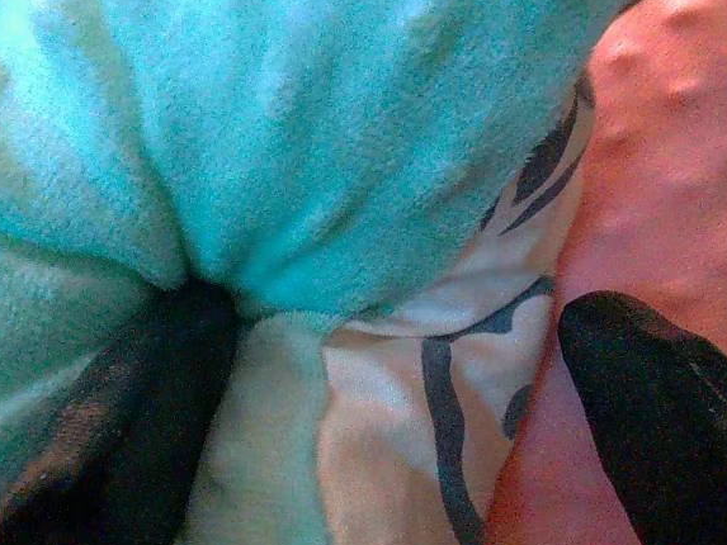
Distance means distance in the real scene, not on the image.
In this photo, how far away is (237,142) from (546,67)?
0.134 ft

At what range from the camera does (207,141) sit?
0.068m

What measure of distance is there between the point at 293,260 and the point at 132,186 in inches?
0.96

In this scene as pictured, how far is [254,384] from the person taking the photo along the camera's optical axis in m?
0.087

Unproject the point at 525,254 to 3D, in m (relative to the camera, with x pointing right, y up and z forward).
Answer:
(0.033, 0.004, 0.104)

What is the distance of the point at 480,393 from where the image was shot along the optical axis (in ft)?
0.345

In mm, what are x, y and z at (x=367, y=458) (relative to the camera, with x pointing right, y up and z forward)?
(1, -28, 77)

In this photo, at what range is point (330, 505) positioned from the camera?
72mm

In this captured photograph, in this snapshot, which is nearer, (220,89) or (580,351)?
(220,89)

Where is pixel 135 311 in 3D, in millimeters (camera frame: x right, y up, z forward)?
(-35, -6, 78)

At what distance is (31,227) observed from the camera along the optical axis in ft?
0.213

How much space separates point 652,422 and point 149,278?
0.255 ft

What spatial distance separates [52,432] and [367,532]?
4.5 centimetres

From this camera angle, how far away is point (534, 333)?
0.105m

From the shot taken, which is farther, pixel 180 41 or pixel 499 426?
pixel 499 426

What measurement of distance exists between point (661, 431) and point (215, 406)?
70 millimetres

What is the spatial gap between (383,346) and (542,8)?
2.38 inches

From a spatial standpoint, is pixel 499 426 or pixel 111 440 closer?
pixel 111 440

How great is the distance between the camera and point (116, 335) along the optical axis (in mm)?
73

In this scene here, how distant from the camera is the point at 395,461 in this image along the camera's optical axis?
0.260ft

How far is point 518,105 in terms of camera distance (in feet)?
0.218
